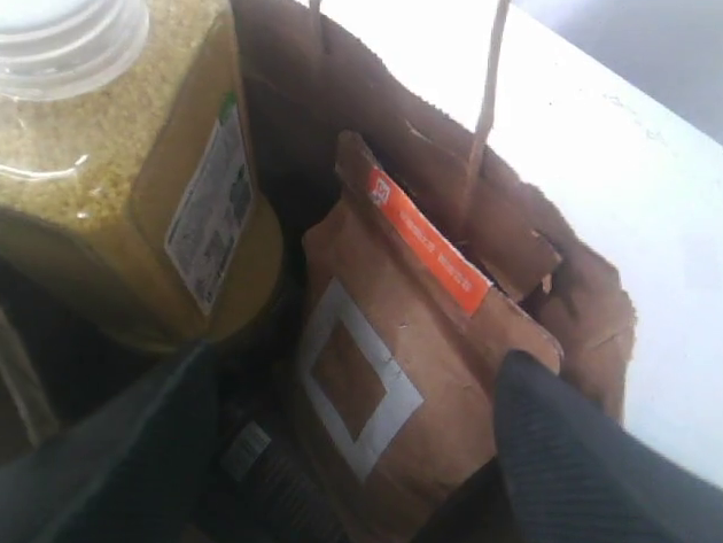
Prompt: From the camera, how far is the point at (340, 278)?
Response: 24.5 centimeters

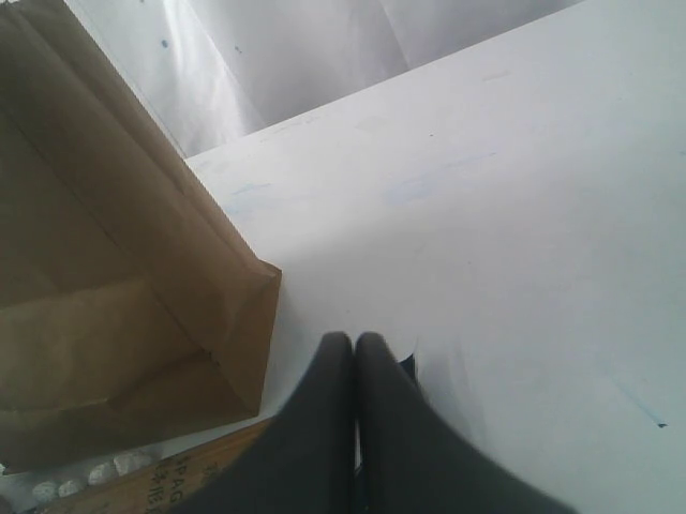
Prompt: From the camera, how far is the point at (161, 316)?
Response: 29.1 centimeters

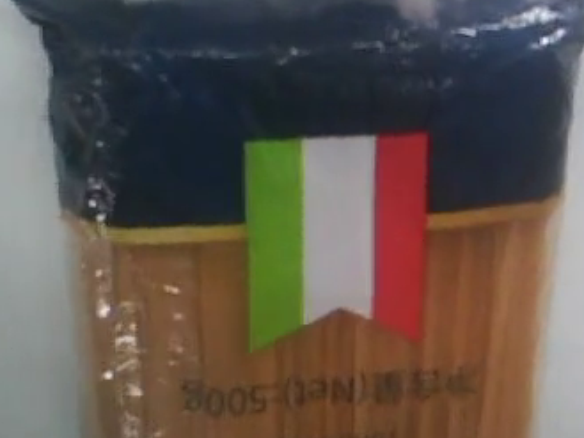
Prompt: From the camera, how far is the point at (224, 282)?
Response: 14.5 centimeters

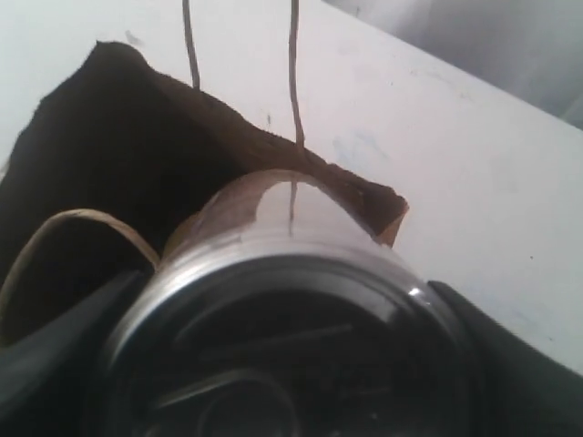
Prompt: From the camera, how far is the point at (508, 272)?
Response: 48.5 centimeters

